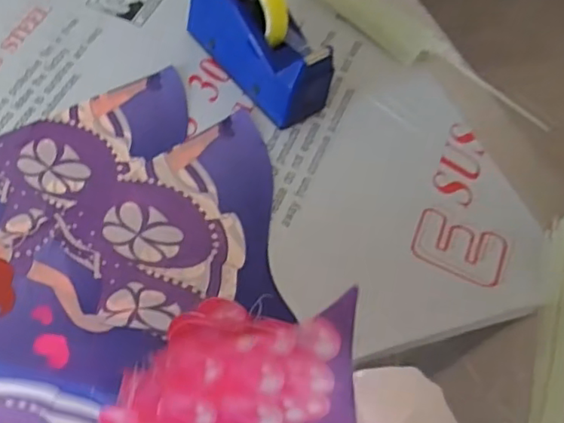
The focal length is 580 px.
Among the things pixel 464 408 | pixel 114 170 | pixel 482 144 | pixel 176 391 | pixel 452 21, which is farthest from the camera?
pixel 452 21

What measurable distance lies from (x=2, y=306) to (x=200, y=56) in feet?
1.360

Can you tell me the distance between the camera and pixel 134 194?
63.6 cm

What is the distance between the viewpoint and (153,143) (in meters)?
0.679

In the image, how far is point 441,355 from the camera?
0.977 m

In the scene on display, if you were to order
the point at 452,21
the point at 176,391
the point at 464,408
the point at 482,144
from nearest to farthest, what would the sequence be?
the point at 176,391 → the point at 482,144 → the point at 464,408 → the point at 452,21

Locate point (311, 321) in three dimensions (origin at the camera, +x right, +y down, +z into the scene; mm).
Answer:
(26, 111, 600)

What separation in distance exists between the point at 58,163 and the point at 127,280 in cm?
17.1

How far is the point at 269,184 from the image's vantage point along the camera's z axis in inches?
26.69

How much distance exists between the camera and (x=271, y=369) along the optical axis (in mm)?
554

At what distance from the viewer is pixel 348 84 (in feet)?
2.597

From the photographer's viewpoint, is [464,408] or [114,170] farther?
[464,408]

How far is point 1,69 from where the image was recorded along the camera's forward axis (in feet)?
2.289

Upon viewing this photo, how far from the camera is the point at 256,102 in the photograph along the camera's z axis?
74.0 centimetres

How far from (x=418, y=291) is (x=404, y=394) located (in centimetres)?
16.2

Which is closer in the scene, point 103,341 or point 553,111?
point 103,341

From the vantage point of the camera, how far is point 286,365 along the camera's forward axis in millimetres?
559

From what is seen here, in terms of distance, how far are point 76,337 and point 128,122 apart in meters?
0.275

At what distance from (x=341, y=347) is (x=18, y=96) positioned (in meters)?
0.480

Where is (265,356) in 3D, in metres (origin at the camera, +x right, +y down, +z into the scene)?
(-0.017, 0.139, 0.563)

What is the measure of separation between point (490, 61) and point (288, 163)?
924mm

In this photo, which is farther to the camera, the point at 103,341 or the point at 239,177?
the point at 239,177

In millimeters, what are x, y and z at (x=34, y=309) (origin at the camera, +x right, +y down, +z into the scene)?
(-244, 97, 542)
